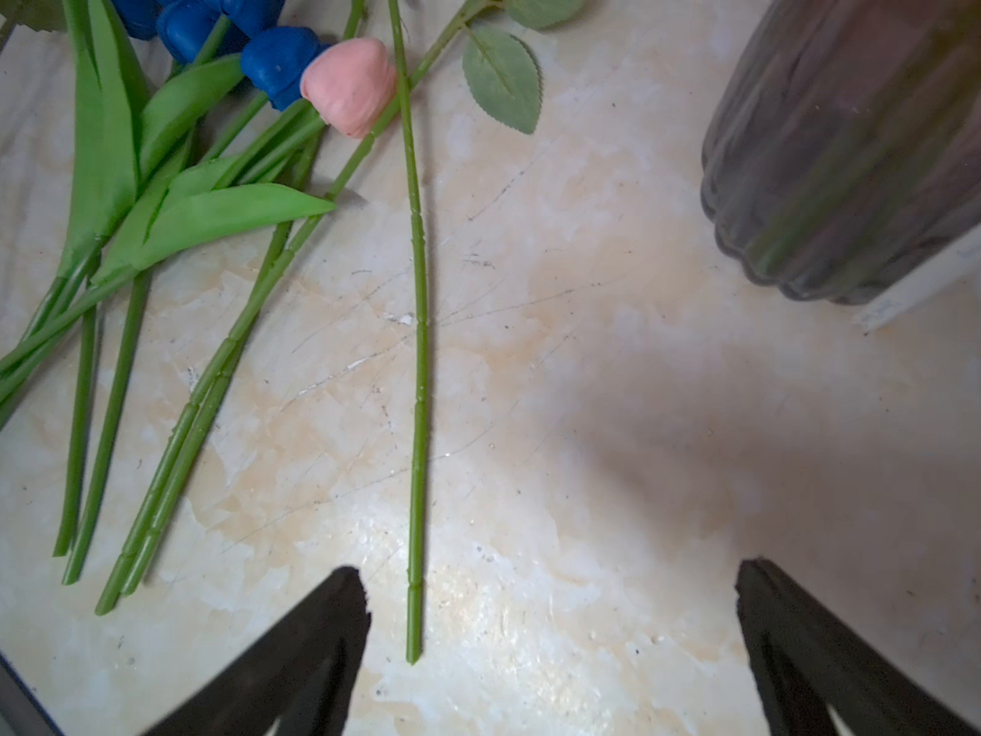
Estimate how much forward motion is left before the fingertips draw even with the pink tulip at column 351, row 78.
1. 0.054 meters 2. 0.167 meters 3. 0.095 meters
2
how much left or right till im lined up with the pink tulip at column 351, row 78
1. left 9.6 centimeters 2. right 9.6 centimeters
1
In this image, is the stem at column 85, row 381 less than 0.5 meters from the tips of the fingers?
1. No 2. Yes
2
